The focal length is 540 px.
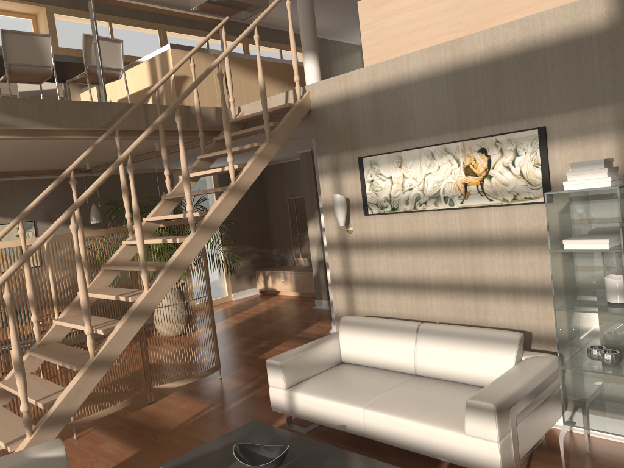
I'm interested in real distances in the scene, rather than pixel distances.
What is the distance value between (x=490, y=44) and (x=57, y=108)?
3.29m

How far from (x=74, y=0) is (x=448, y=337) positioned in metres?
7.35

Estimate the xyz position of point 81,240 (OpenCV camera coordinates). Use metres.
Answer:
(-1.81, 0.05, 4.25)

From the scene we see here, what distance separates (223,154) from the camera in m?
4.83

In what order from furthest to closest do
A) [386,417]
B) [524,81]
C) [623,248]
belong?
[524,81] → [386,417] → [623,248]

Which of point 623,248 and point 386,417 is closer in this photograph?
point 623,248

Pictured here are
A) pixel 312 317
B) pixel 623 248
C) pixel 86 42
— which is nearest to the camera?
pixel 623 248

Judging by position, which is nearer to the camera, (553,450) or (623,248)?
(623,248)

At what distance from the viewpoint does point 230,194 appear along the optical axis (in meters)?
4.14

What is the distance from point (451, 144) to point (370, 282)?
1370 mm

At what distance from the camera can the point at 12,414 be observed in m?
3.59

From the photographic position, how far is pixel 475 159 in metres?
3.79

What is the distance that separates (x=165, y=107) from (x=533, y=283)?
3.47 meters

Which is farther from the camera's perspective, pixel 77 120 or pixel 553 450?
pixel 77 120

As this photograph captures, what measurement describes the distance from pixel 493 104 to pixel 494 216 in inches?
30.1

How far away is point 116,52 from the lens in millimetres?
5435

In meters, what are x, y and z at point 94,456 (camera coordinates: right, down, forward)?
(-1.60, 1.64, 3.98)

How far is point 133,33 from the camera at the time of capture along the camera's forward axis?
8.51 meters

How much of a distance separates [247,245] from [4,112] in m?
6.24

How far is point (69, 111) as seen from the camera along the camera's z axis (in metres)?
4.34

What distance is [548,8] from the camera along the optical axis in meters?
3.53

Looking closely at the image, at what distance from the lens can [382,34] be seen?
4.43 m

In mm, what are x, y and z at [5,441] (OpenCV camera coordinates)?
(-1787, 1209, 3148)
